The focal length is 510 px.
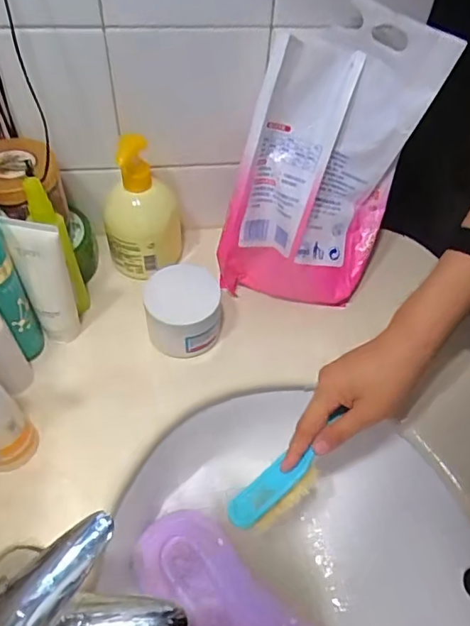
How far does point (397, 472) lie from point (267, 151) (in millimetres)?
377

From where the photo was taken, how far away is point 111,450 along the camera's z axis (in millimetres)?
481

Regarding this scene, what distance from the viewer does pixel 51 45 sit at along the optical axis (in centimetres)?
44.6

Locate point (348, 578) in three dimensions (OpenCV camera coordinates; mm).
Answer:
(118, 277, 527)

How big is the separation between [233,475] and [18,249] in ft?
1.09

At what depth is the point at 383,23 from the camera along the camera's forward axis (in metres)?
0.45

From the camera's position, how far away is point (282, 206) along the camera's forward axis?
1.756 feet

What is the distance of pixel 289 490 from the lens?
0.48 m

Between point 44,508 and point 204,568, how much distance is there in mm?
162

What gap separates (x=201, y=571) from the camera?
486 millimetres

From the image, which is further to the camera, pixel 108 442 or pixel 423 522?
pixel 423 522

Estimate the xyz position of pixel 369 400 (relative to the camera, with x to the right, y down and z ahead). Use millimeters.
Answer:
(119, 77, 448)

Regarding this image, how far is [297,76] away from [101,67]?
183 millimetres

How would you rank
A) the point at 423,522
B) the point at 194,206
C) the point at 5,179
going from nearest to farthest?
the point at 5,179
the point at 423,522
the point at 194,206

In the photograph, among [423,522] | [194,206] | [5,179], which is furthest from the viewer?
[194,206]

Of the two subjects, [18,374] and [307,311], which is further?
[307,311]

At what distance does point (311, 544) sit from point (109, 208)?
0.43 m

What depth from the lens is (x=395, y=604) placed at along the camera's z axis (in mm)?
507

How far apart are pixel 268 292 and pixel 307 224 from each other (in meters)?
0.10

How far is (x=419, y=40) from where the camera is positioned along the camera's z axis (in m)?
0.45

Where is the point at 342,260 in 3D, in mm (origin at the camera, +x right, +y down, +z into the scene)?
(122, -59, 580)

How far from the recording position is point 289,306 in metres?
0.60

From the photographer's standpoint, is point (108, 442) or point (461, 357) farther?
point (461, 357)
